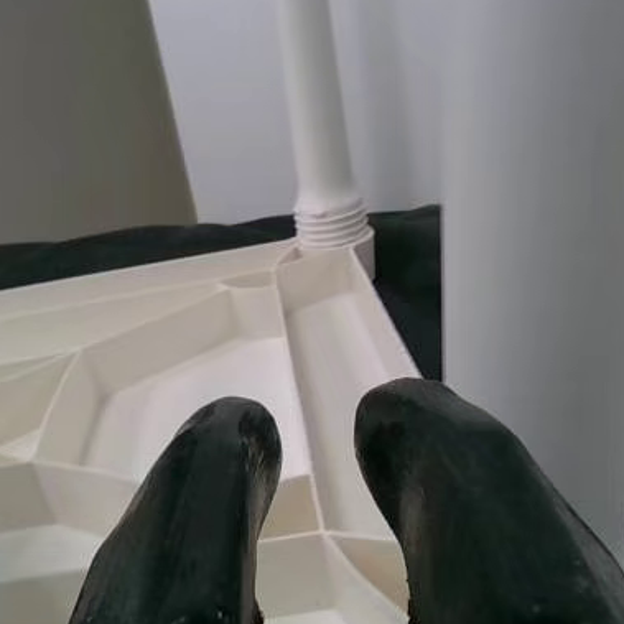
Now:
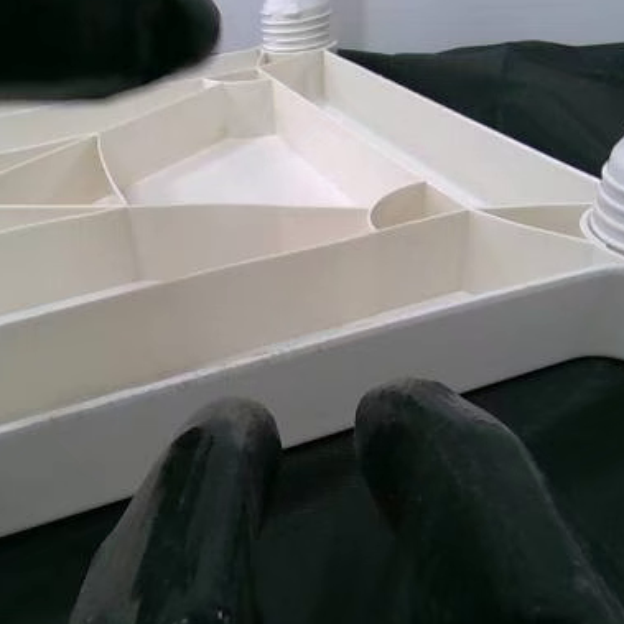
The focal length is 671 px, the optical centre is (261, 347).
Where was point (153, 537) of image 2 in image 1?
on the gripper
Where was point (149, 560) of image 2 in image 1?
on the gripper
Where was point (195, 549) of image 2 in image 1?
on the gripper
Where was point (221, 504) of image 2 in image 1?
on the gripper
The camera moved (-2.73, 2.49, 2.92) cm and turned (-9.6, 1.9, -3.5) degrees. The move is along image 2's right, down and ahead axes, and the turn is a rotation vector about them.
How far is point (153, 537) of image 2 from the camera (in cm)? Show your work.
Same point in image 1: it moves with the camera, so can't triangulate
Depth by eye ≈ 6.4 cm
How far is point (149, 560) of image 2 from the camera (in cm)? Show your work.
Same point in image 1: it moves with the camera, so can't triangulate
Depth by eye ≈ 6.2 cm
